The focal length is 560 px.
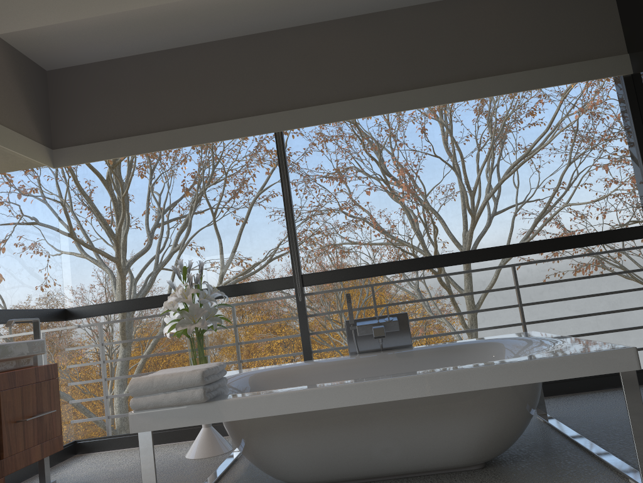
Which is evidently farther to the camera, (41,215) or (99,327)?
(99,327)

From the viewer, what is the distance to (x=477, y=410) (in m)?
2.31

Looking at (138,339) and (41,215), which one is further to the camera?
(138,339)

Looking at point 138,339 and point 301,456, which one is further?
point 138,339

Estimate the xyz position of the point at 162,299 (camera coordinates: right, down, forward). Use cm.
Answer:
(-120, 48, 420)

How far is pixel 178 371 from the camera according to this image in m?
2.21

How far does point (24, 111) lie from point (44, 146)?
0.30 meters

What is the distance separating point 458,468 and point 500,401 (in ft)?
1.38

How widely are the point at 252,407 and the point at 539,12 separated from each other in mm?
3627

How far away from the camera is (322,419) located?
2.34 m

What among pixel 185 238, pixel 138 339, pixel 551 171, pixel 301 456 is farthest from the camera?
pixel 185 238

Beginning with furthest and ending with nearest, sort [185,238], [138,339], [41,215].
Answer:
1. [185,238]
2. [138,339]
3. [41,215]

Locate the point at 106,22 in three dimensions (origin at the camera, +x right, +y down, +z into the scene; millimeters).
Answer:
(-1521, -1503, 3937)

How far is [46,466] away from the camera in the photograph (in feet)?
10.7

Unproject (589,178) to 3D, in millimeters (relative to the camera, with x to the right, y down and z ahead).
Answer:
(2865, -609, 5956)

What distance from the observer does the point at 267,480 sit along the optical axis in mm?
2791

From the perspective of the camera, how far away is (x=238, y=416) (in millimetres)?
2157

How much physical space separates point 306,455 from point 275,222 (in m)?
3.96

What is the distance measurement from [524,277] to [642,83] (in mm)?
2286

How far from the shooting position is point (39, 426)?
296 cm

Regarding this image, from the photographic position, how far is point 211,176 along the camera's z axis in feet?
59.5

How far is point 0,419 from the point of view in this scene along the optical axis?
2683 mm

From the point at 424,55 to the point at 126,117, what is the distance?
2.36m
